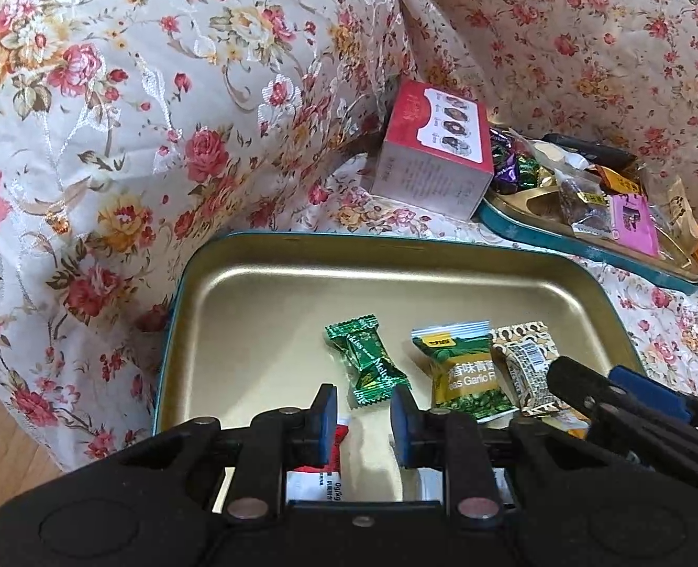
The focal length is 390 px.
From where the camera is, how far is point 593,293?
10.83 inches

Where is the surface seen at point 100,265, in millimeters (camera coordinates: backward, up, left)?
(-134, 8, 100)

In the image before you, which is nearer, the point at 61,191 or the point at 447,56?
the point at 61,191

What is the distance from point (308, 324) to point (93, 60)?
0.195m

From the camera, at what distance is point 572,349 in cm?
26.3

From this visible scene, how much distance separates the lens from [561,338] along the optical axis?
0.269 meters

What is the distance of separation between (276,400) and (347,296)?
8.9 cm

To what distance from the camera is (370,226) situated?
324 mm

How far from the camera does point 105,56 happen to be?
121 millimetres

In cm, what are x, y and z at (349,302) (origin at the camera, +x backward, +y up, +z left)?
(-26.4, -1.3, 0.0)

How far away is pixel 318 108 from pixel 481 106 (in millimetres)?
225

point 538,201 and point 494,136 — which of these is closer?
point 538,201

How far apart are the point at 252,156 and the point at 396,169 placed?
163 millimetres

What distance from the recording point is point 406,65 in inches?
14.89

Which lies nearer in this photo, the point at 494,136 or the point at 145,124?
the point at 145,124

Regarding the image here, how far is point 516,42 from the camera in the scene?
356 mm

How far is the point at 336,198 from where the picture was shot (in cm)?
35.0

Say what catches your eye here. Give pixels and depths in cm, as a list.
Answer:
- gold tin tray [256, 296]: 25.4 cm
- patterned brown-and-cream packet [526, 364]: 22.8 cm
- green garlic-pea packet [458, 375]: 21.1 cm
- green candy [366, 362]: 21.9 cm
- red-and-white box [434, 165]: 31.4 cm
